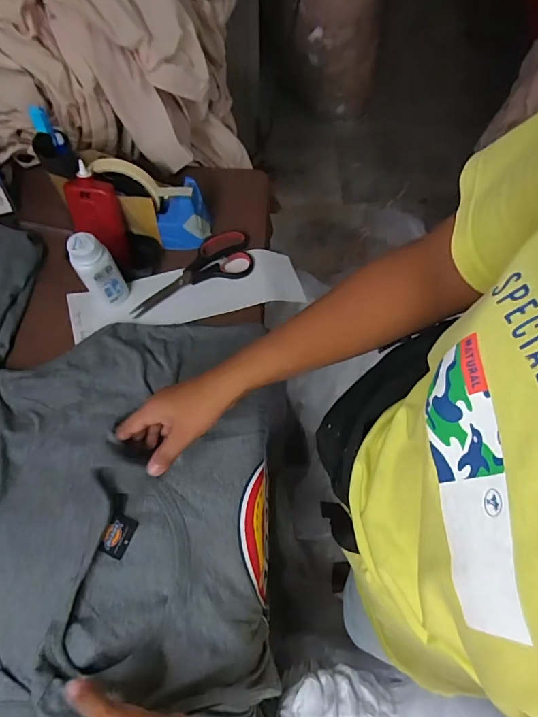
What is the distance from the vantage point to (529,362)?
0.676 feet

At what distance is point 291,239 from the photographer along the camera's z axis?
4.968ft

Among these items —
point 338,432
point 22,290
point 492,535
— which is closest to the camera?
point 492,535

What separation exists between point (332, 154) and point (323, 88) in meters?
0.21

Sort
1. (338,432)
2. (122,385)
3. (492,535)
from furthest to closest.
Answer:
(122,385)
(338,432)
(492,535)

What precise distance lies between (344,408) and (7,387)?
1.317 ft

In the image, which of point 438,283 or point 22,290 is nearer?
point 438,283

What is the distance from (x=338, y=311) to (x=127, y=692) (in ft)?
1.32

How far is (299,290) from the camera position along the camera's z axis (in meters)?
0.60

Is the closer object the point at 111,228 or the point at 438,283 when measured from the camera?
the point at 438,283

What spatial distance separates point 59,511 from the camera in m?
0.44

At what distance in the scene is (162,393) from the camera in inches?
16.08

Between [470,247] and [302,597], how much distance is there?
70.7cm

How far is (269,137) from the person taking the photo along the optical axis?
5.542ft

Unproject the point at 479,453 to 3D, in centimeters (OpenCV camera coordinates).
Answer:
(11.1, 5.2, 21.5)

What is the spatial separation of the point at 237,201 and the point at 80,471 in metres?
0.47

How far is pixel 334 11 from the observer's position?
149.1 centimetres

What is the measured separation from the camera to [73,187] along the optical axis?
51.6 centimetres

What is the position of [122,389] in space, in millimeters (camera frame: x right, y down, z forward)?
(-179, 43, 504)

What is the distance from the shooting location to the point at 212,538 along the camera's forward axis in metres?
0.43

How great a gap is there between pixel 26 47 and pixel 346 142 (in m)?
1.50

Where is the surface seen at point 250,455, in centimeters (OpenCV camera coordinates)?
(-2.1, 11.8, 47.3)

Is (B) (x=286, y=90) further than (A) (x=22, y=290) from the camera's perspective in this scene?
Yes
